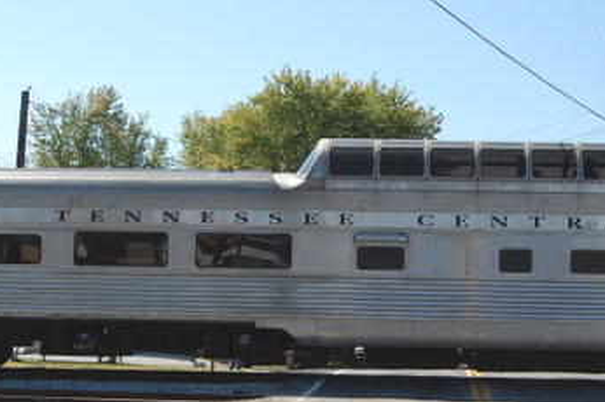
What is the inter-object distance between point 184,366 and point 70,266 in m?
13.7

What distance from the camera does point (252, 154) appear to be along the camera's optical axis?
5466 centimetres

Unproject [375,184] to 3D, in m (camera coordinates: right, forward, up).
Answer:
(1.38, 17.35, 0.31)

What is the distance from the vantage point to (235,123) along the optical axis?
55703mm

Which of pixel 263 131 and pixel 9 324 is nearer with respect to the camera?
pixel 9 324

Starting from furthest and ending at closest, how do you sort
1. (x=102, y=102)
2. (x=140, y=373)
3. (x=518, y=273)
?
(x=102, y=102) → (x=140, y=373) → (x=518, y=273)

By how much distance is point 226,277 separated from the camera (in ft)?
56.9

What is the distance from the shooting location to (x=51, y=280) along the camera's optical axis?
58.3ft

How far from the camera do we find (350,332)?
16961mm

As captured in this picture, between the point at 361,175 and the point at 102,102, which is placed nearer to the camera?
the point at 361,175

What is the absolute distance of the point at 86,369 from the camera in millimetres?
21068

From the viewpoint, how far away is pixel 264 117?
5447cm

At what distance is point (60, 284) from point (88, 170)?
98.7 inches

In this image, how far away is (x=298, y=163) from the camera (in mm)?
54433

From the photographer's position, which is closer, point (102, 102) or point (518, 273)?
point (518, 273)

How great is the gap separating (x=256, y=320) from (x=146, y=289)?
2.20 meters

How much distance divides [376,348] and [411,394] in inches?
46.8

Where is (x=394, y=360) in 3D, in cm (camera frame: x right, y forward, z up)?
(175, 1719, -305)

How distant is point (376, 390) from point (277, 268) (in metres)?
2.97

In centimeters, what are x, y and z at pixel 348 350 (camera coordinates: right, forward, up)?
(89, 1747, -288)

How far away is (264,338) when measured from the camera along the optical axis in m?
17.6

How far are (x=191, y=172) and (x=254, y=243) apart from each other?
2.22m

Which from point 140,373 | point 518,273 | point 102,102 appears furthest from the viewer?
point 102,102
